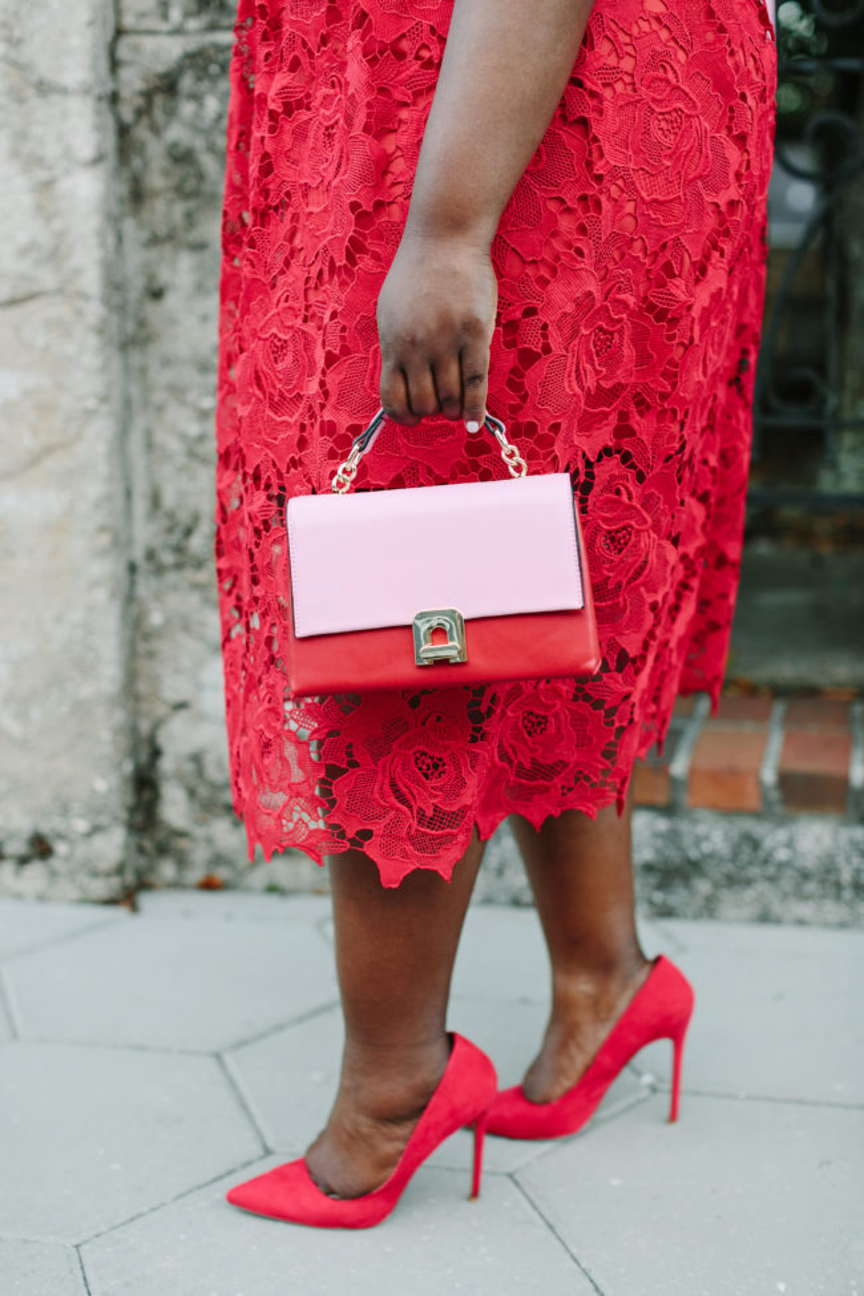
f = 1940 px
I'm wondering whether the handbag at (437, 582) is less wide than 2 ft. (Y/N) Y
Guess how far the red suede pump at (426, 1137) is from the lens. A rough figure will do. From the viewpoint of this photo, the red suede pump at (426, 1137) is 5 ft away.
